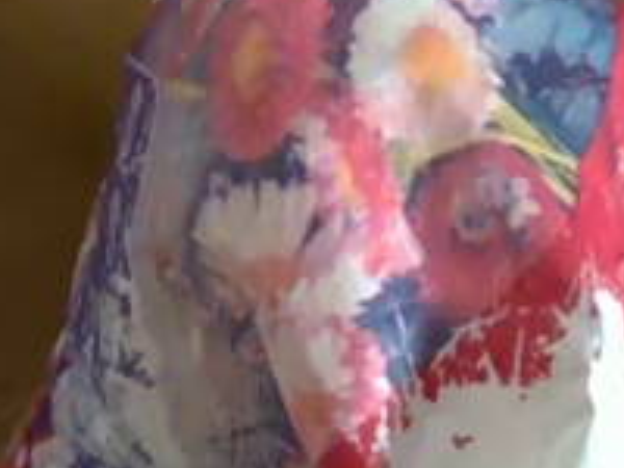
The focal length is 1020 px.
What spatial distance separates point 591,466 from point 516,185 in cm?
2.5

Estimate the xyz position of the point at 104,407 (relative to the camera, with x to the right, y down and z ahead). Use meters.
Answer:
(-0.021, 0.018, 0.108)

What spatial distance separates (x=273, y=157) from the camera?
3.63 inches

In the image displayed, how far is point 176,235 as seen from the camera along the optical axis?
3.90 inches

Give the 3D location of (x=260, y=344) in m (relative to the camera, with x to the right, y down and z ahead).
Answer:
(-0.004, 0.010, 0.093)

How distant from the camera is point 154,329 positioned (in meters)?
0.102

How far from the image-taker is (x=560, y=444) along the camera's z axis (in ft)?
0.261

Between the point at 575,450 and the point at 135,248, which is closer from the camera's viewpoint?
the point at 575,450

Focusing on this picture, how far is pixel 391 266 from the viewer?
8.8cm

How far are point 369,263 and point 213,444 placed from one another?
0.085ft

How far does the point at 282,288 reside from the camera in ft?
0.296

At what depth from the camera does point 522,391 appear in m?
0.083

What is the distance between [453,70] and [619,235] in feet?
0.069

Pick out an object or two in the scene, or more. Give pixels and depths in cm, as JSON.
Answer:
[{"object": "packet", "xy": [588, 332], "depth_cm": 8.2}]

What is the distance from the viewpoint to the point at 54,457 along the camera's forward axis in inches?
4.54
